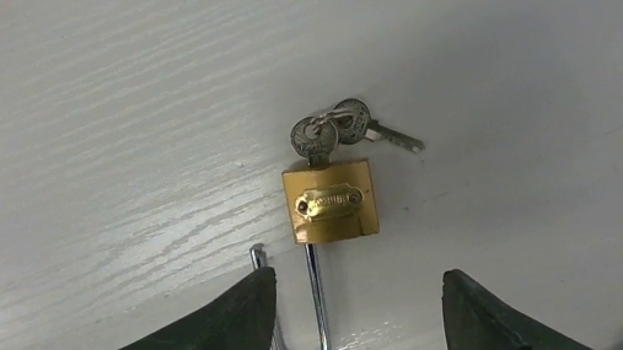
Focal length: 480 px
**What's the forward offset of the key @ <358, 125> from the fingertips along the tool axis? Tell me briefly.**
Looks like 49 mm.

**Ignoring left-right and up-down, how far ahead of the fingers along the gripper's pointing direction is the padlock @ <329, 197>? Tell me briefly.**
About 28 mm, forward only.

